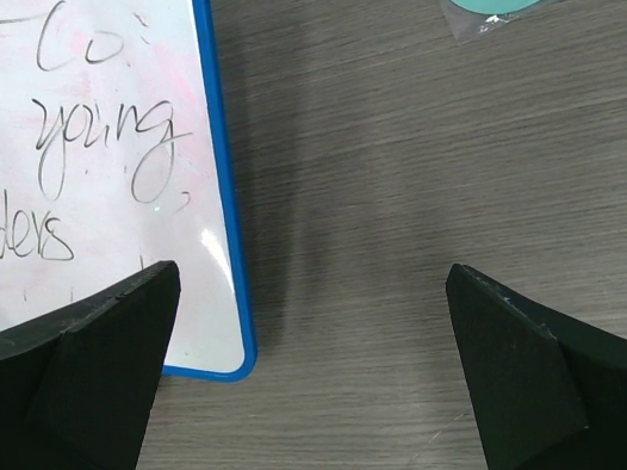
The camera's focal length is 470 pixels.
How far to the left or right of where the gripper is pointing is the whiteboard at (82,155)? Report lengths in cm. Count right as positive.
=> -10.5
How far ahead of the fingertips is the whiteboard, measured along the gripper's pointing direction? Report lengths in cm.
=> 7.5
